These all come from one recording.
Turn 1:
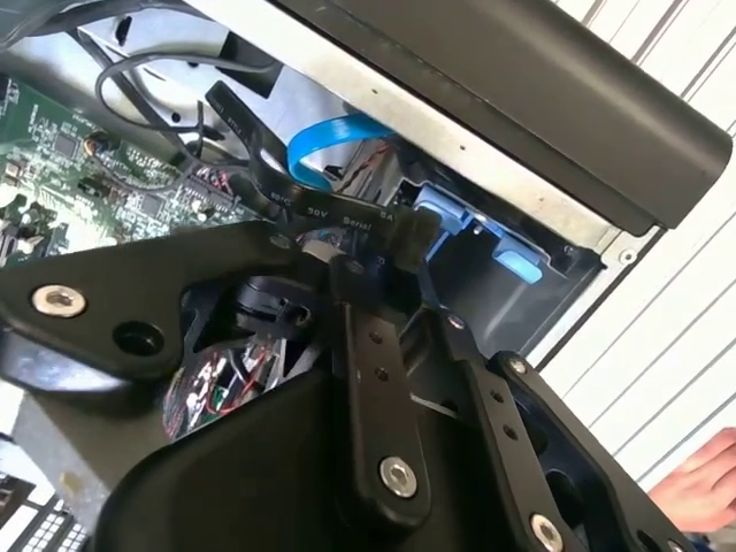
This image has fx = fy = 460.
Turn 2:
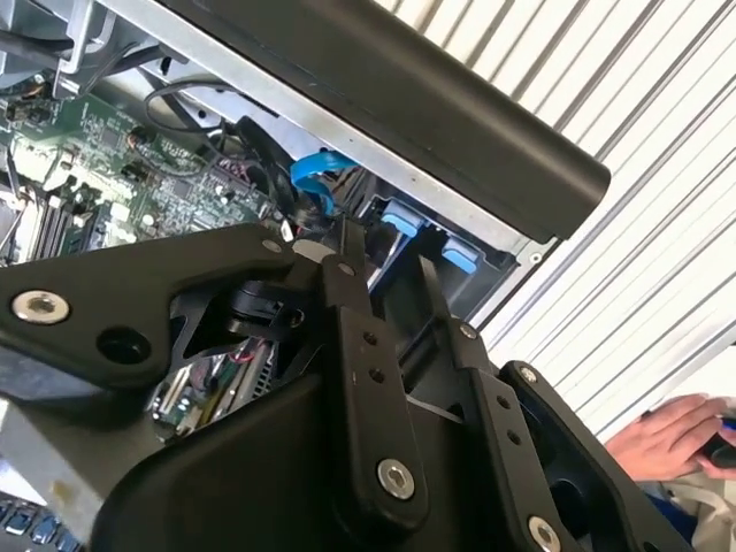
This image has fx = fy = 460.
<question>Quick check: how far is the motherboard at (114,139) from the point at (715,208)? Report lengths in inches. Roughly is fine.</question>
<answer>18</answer>
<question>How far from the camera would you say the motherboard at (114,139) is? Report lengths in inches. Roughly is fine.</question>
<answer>13</answer>
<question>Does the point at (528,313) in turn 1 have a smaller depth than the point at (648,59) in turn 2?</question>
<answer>Yes.</answer>
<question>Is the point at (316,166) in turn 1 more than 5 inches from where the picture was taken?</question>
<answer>Yes.</answer>
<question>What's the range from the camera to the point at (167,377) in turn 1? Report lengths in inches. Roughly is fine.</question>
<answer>3</answer>
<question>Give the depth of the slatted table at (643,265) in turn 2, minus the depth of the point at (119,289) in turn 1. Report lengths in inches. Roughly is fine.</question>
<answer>11</answer>
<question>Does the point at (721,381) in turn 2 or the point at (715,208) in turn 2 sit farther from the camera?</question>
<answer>point at (721,381) in turn 2</answer>
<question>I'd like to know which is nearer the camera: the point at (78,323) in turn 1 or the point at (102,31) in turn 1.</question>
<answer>point at (78,323) in turn 1</answer>
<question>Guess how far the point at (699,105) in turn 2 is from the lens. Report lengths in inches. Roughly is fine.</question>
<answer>12</answer>
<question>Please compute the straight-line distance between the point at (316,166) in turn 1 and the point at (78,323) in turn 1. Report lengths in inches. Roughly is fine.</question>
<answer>6</answer>
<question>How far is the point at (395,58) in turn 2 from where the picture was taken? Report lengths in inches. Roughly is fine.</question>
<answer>6</answer>
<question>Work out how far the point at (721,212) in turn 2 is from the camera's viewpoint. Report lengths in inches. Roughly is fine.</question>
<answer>13</answer>
